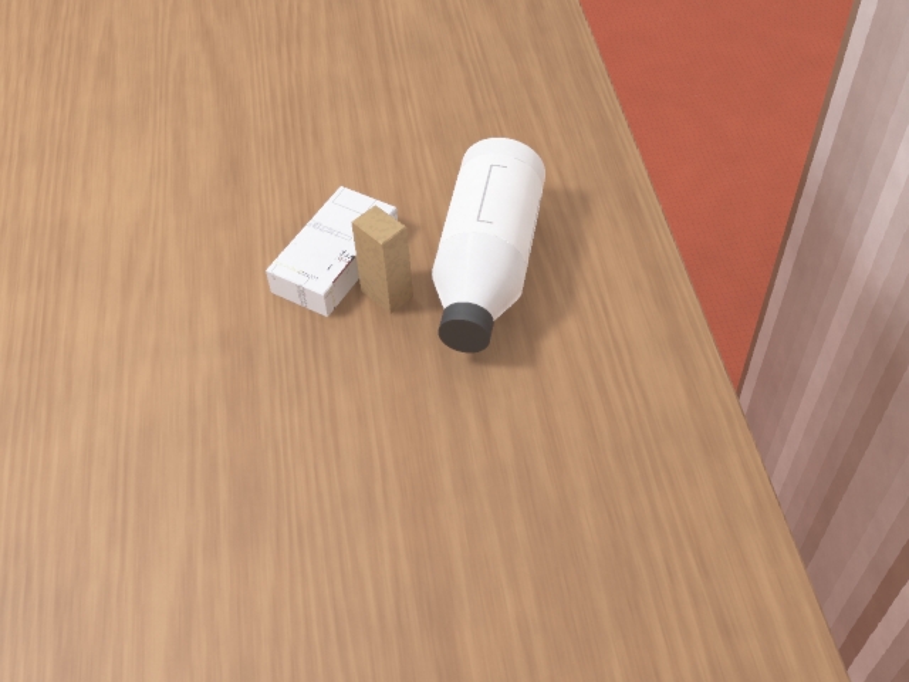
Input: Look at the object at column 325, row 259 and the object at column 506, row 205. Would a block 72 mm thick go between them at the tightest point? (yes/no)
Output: no
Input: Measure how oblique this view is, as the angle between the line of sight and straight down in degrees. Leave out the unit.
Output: 38
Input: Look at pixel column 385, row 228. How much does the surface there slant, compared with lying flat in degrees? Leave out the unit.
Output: 0
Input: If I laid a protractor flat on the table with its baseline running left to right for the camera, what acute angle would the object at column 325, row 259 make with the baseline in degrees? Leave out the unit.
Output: 61
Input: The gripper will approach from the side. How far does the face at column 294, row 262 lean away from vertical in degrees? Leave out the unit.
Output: 90
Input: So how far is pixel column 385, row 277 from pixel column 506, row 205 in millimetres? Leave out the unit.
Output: 84
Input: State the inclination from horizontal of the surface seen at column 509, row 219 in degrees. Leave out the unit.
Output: 31
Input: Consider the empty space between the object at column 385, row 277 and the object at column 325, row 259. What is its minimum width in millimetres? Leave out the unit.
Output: 7
